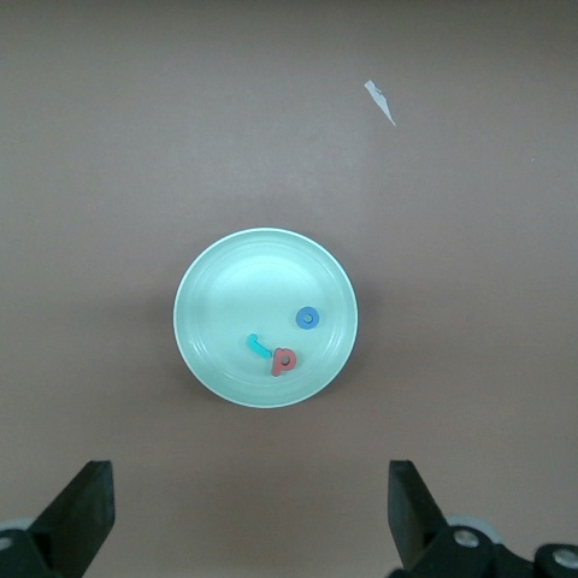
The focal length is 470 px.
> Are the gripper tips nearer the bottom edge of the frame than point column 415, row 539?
no
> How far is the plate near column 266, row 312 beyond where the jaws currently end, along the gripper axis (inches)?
14.3 inches
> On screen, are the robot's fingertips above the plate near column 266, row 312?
no
